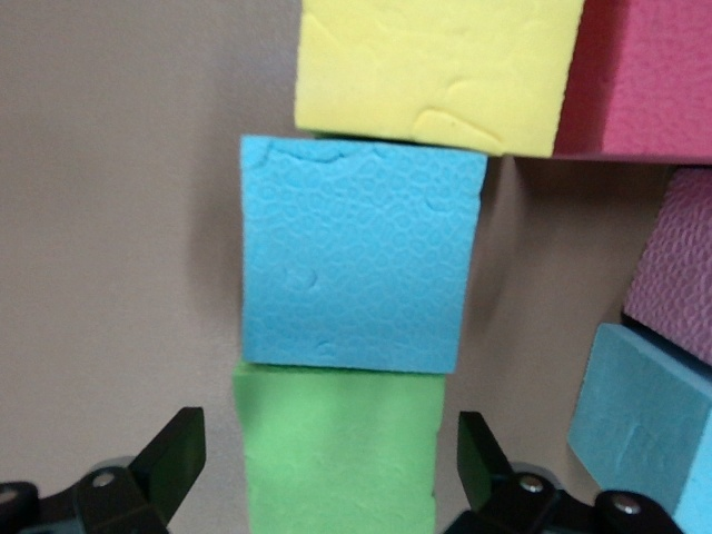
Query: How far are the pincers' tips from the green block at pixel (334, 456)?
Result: 0.038 metres
